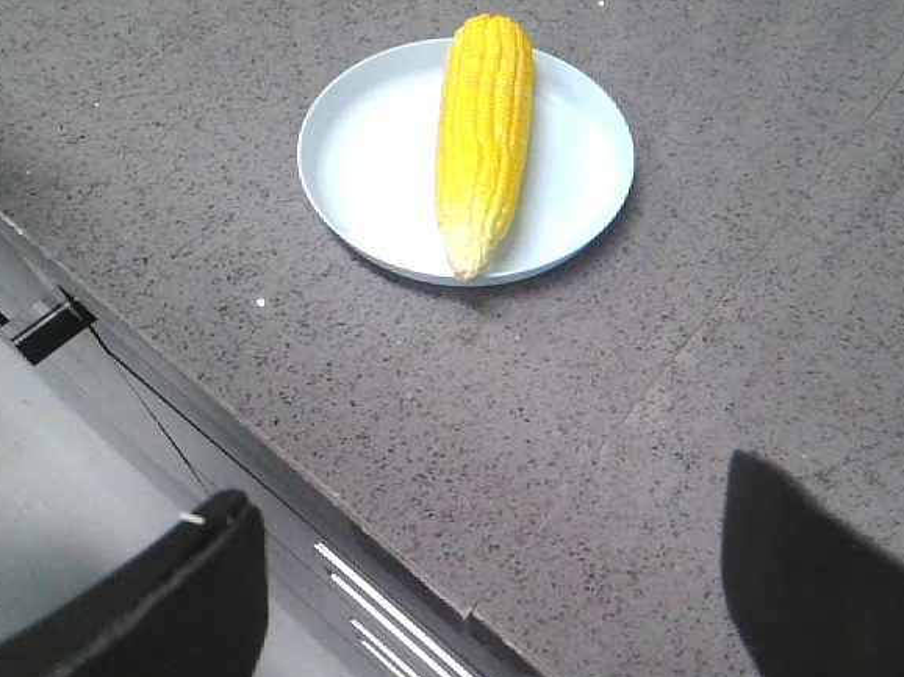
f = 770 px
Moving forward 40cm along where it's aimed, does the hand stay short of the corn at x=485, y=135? No
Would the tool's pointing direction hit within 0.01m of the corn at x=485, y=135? No
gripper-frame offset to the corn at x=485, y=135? Left by 0.5cm, up by 2.6cm and forward by 29.8cm
